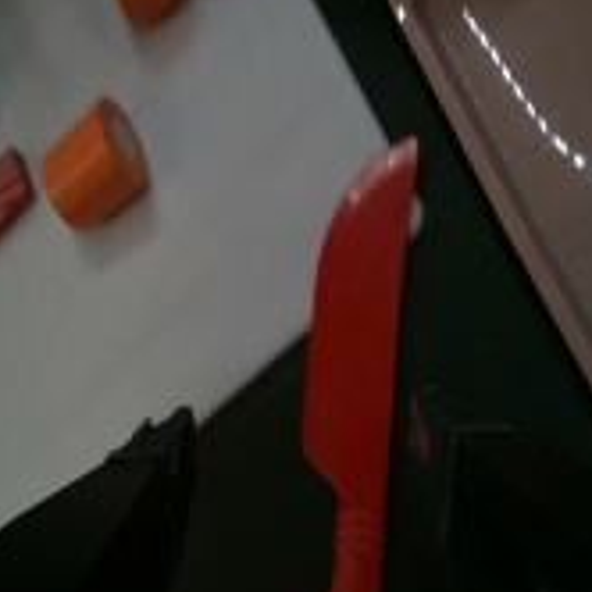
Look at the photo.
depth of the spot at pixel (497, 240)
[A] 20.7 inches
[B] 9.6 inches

[B]

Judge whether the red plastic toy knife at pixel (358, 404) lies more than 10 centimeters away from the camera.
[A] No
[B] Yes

[B]

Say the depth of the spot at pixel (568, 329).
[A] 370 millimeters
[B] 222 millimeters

[B]

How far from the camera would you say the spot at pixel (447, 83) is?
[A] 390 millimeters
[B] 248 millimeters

[B]

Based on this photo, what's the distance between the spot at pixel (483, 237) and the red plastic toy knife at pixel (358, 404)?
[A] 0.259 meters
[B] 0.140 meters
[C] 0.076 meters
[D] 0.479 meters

[C]

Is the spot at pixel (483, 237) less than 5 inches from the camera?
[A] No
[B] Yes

[A]

